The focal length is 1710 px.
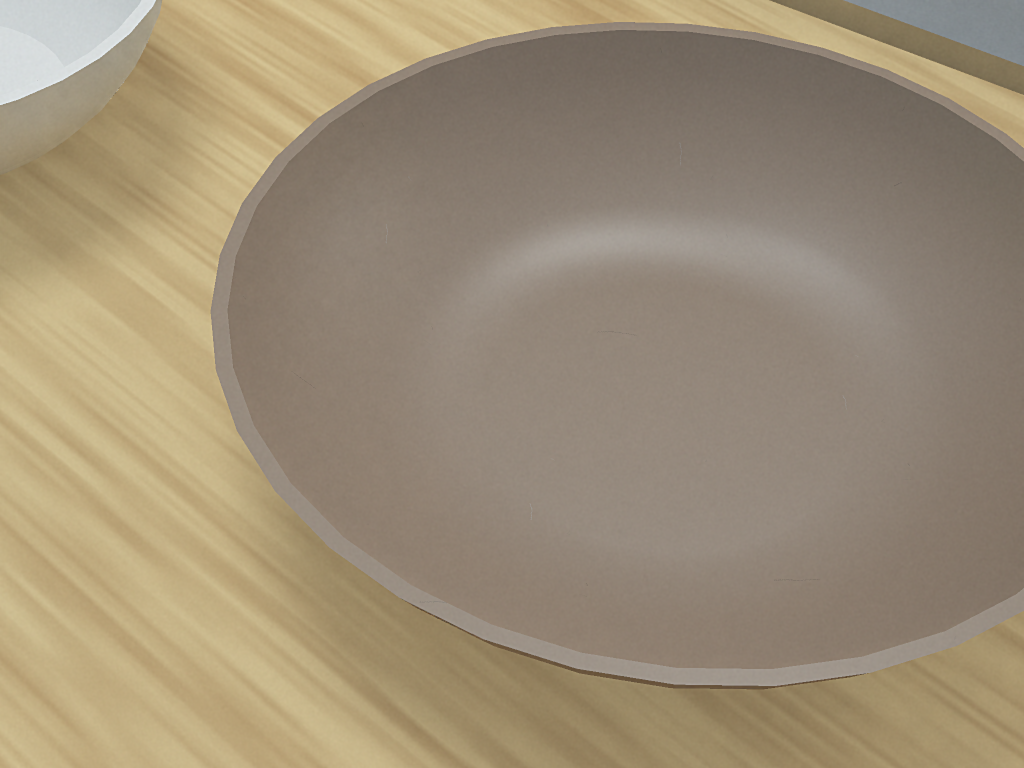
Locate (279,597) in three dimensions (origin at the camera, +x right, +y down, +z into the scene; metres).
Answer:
(-0.042, 0.038, 0.308)

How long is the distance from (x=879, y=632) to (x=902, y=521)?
3.9 centimetres

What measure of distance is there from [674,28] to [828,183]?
0.047m

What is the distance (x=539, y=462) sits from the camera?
32.7 centimetres

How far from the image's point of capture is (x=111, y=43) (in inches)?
13.93

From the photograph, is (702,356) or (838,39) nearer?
(702,356)

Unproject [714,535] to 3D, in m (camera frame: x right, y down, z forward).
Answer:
(0.037, 0.028, 0.316)

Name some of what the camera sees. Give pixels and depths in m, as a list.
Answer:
- bowl (647, 352): 0.348 m

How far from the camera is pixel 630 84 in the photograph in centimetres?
37.4

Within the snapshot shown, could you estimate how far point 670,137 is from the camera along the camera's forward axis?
1.230ft

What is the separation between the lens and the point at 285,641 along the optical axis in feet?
0.988

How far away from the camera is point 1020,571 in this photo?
28.3cm

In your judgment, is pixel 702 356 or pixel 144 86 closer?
pixel 702 356

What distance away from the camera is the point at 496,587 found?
0.974 ft

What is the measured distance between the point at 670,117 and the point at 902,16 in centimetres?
8.8

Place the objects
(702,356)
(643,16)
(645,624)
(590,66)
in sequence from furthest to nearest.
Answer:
(643,16) > (590,66) > (702,356) > (645,624)

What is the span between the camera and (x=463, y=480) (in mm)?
323

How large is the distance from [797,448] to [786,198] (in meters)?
0.065
